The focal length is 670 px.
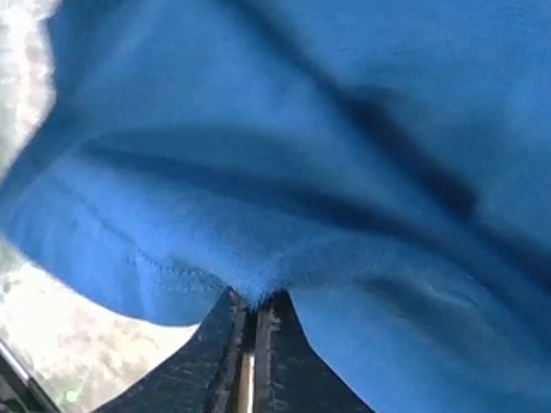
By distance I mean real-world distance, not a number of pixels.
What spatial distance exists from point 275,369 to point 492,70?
0.090 meters

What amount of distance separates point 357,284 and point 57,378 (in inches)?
12.63

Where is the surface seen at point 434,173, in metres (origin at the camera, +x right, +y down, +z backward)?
(0.039, -0.008, -0.164)

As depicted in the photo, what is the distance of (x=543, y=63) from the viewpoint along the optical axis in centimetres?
14.0

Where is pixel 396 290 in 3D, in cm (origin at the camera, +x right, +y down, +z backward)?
(2.9, 2.0, -16.0)

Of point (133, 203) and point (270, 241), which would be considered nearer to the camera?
point (270, 241)

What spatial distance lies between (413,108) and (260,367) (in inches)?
3.52

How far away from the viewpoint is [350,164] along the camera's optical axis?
0.166 metres

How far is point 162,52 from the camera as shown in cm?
19.9

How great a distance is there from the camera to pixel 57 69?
276 mm

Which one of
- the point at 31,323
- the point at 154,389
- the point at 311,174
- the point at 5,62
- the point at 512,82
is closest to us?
the point at 154,389

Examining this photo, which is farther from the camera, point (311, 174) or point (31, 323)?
point (31, 323)

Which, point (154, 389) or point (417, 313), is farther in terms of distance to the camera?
point (417, 313)

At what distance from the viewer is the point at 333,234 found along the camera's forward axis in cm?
14.6

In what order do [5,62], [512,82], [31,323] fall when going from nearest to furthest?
[512,82] < [5,62] < [31,323]

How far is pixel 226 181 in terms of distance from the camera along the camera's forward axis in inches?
7.26

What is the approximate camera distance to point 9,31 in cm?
32.8

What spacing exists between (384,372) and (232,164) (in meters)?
0.069

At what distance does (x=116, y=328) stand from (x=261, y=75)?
0.205 metres

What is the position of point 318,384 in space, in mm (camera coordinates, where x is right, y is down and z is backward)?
(6, 24, -90)

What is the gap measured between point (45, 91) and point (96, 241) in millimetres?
142

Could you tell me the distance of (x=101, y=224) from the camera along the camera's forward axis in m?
0.204

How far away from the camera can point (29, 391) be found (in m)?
0.466
